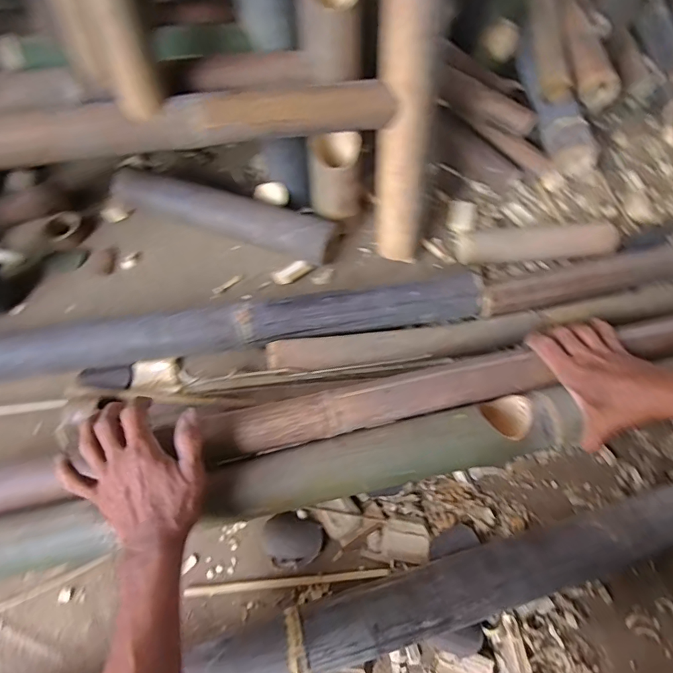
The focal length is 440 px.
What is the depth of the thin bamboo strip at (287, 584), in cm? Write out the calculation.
Opposite edges: (183, 593), (389, 571)
Physical size: about 24.3 cm
Size in the image = sqrt((389 - 183)^2 + (593 - 571)^2) = 207 px
Depth = focal length * physical size / size in the image = 440 * 24.3 / 207 = 51.7 cm
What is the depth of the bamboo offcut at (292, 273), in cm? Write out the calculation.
Opposite edges: (274, 282), (309, 264)
Physical size: about 6.5 cm
Size in the image = sqrt((309 - 274)^2 + (282 - 264)^2) = 39 px
Depth = focal length * physical size / size in the image = 440 * 6.5 / 39 = 73.3 cm
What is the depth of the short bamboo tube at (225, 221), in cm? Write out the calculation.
Opposite edges: (114, 175), (336, 247)
Physical size: about 37.8 cm
Size in the image = sqrt((336 - 114)^2 + (247 - 175)^2) = 233 px
Depth = focal length * physical size / size in the image = 440 * 37.8 / 233 = 71.4 cm
